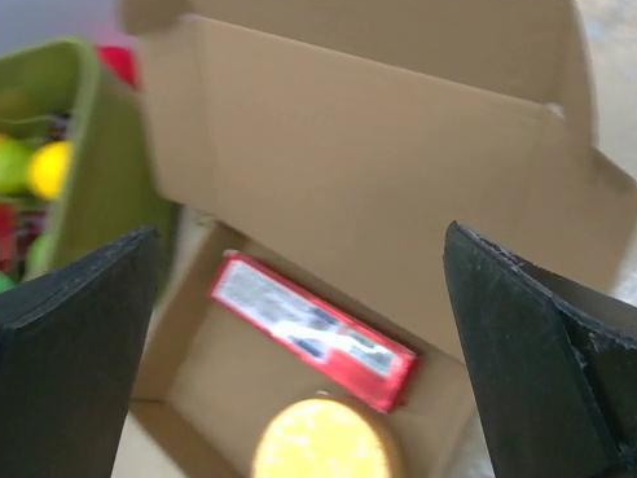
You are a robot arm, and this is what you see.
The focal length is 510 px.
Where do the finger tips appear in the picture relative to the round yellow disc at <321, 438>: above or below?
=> above
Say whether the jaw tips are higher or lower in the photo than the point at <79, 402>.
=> higher
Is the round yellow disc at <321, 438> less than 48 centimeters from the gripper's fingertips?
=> yes
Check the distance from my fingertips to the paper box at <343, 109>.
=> 17.2 centimeters
